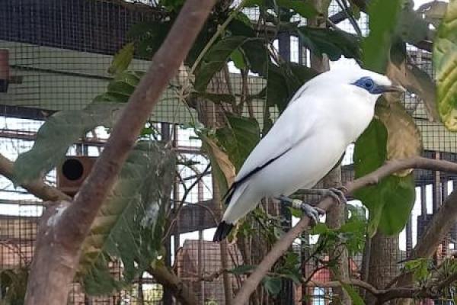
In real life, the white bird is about 0.24 metres long.
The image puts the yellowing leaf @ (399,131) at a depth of 1.21 metres.
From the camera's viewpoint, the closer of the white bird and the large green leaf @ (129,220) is the large green leaf.
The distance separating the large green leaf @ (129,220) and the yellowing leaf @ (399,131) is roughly 0.35 metres.
